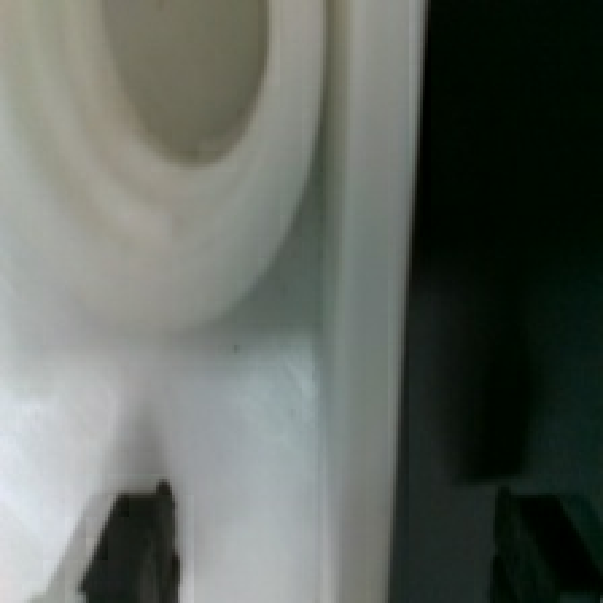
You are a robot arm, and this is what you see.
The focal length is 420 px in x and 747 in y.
The spot at column 154, row 380 is how far from the camera? Measure in centimeters.
8.8 cm

Tell me how far it is between the spot at column 154, row 380 and the spot at column 545, row 281. Measure in centimeters.
8.1 cm

Give me the range from the camera to the spot at column 528, row 394. Measure in centimeters.
9.4 cm

How much distance separates the camera from the spot at column 292, row 440? Measure in centimeters.
9.3 cm

